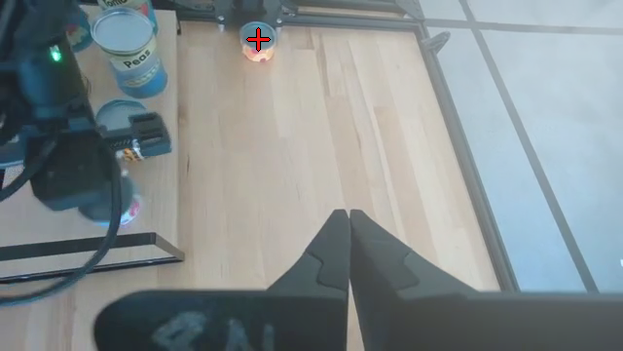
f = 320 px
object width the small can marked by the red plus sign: 2.5 inches
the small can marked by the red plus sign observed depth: 22.2 inches
